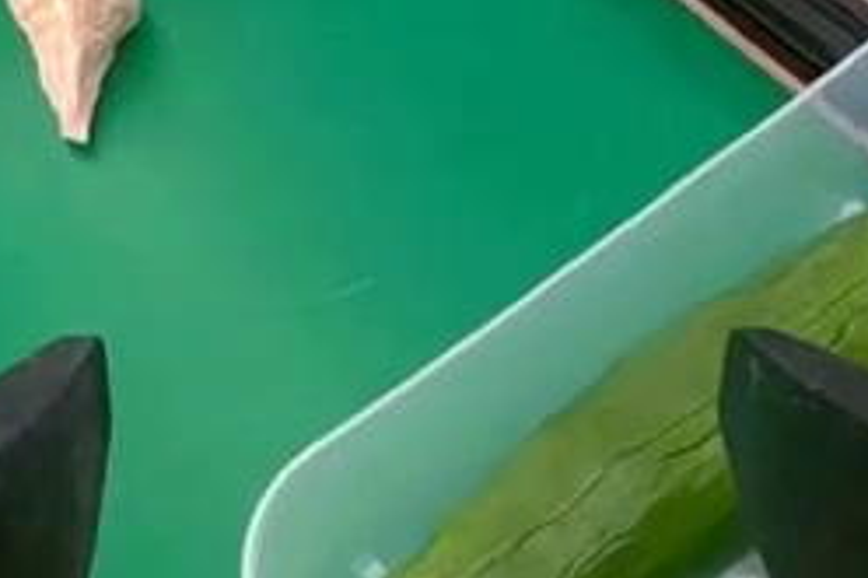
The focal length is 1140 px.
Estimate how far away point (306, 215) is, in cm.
32.7
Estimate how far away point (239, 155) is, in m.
0.344
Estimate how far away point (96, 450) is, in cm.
10.4
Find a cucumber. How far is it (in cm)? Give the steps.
Position in the image: (593, 523)
Opposite edges: (596, 386), (737, 542)
Size in pixels = sqrt((737 - 596)**2 + (542 - 386)**2) = 210 px
Real size ~ 4.2 cm
Depth = focal length * real size / size in pixels = 1140 * 4.2 / 210 = 22.8 cm
